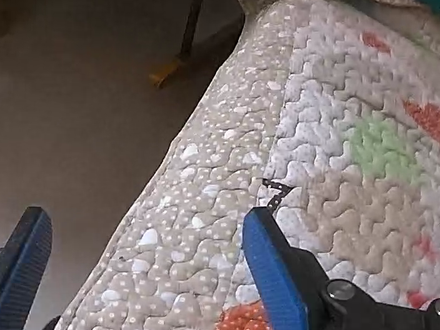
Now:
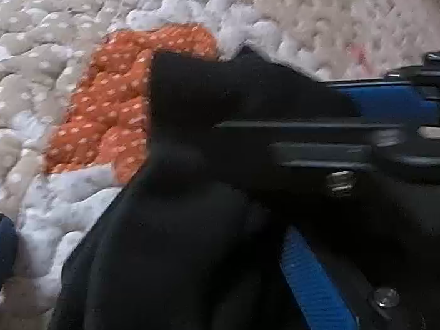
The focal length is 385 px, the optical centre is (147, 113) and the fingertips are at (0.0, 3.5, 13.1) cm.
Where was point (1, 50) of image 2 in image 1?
out of view
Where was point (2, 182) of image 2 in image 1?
out of view
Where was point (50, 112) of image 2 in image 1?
out of view
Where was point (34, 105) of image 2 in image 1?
out of view
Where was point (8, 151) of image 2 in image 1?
out of view
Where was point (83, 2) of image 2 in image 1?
[202, 284]
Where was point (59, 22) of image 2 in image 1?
[187, 306]
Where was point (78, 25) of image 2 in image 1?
[201, 307]
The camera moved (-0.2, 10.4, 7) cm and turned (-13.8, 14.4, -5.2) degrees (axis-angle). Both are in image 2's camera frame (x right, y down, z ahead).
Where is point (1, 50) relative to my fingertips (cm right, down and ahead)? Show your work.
In image 1: out of view, so can't triangulate
Depth by eye ≈ 15.3 cm
Right of the camera ≈ -6.2 cm
Down from the camera ≈ -2.7 cm
Offset = (right, down, depth) - fingertips = (-6.2, -2.7, 15.3) - (0.0, 3.5, 13.1) = (-6.2, -6.2, 2.2) cm
Between the fingers? no
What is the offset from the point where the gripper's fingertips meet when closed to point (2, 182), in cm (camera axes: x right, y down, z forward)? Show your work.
In image 1: out of view, so can't triangulate
Depth by eye ≈ 12.4 cm
Right of the camera ≈ -5.0 cm
Down from the camera ≈ 2.4 cm
Offset = (right, down, depth) - fingertips = (-5.0, 2.4, 12.4) - (0.0, 3.5, 13.1) = (-5.0, -1.1, -0.7) cm
Between the fingers? maybe
